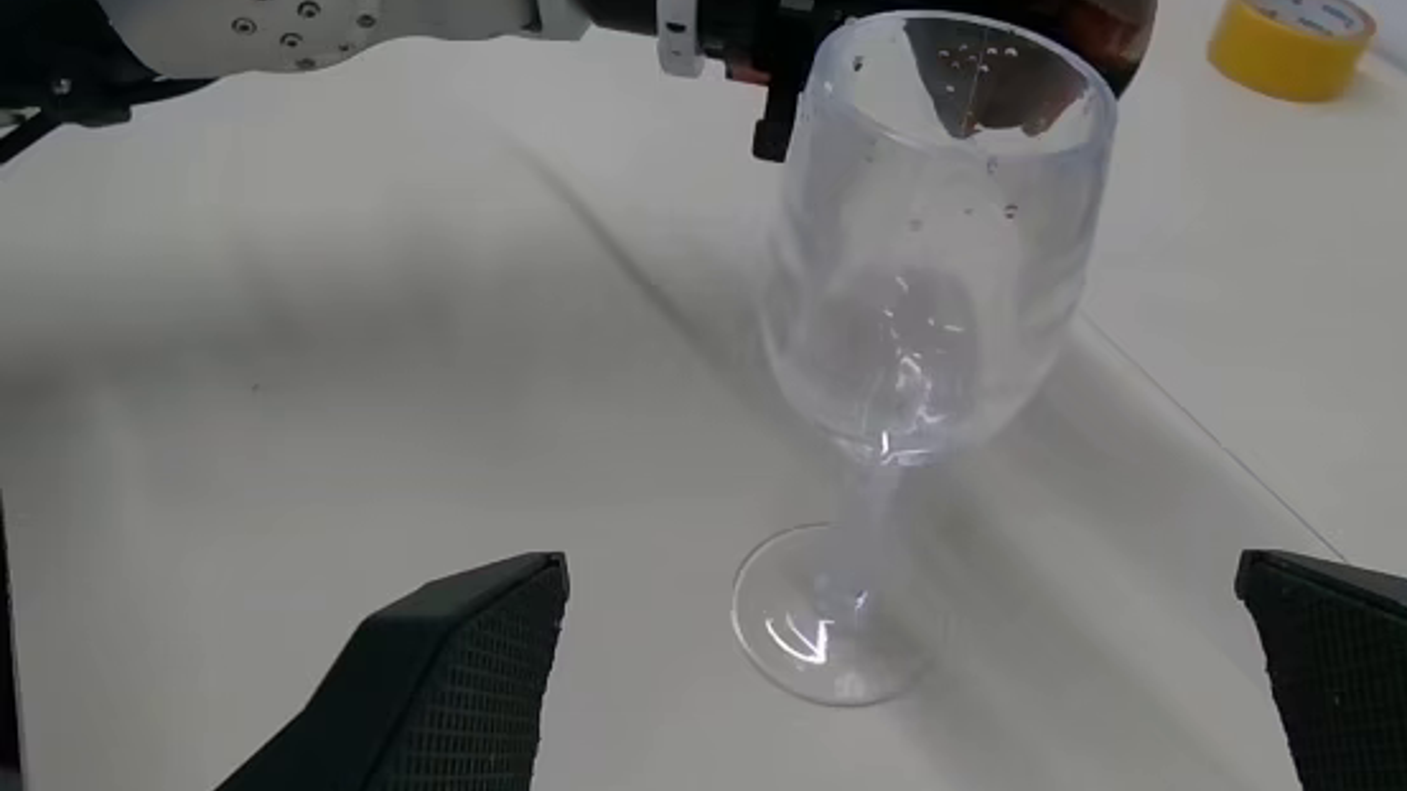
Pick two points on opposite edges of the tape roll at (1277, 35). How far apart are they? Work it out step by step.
Real span ≈ 8.9 cm
Edge pixels: (1222, 13), (1354, 66)
Span in the image = √((1354 - 1222)² + (66 - 13)²) = 142 px
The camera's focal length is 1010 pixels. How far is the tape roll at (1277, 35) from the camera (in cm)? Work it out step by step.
Depth = focal length · real span / span in the image = 1010 · 8.9 / 142 = 63.3 cm
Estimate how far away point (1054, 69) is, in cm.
21.2
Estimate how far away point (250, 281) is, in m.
0.390
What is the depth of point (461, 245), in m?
0.420
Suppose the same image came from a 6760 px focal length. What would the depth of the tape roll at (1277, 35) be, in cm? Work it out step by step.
Depth = focal length · real span / span in the image = 6760 · 8.9 / 142 = 423.7 cm
